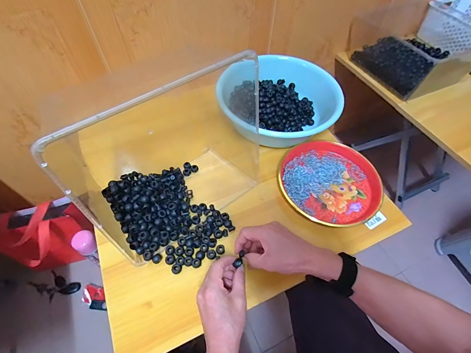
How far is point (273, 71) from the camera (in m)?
0.612
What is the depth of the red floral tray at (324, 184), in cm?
57.9
